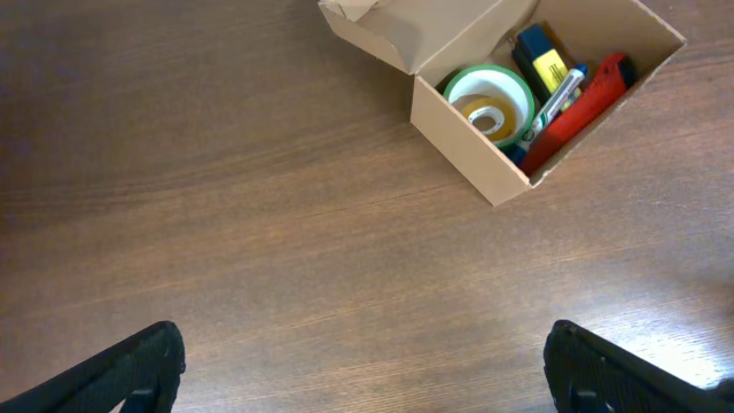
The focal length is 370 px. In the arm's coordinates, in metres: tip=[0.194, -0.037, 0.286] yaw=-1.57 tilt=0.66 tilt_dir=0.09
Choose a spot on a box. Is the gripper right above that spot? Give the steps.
Box: pixel (470, 155)
Spot straight below the gripper: (385, 296)
Error right in the image: about 0.081 m
Error up in the image: about 0.134 m
Image right, in the arm's axes = (cos(yaw), sin(yaw)) = (cos(-1.57), sin(-1.57)) = (0.001, -1.000)
Image up, in the arm's axes = (-sin(yaw), cos(yaw)) = (1.000, 0.001)
Move = error right * image right + error up * image up = 0.081 * (0.001, -1.000) + 0.134 * (1.000, 0.001) = (0.134, -0.081) m
New position = tip + move = (0.194, -0.037) + (0.134, -0.081) = (0.328, -0.118) m
Distance to move = sqrt(0.134^2 + (-0.081)^2) = 0.157 m
Lined up (within 0.02 m)? 0.157 >= 0.02, so no
